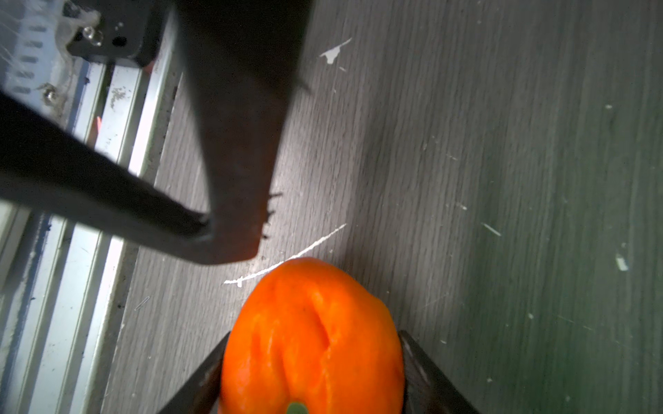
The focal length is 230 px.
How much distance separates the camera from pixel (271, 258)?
136mm
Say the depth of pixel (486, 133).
123mm
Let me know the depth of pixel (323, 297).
76mm
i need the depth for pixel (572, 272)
112mm
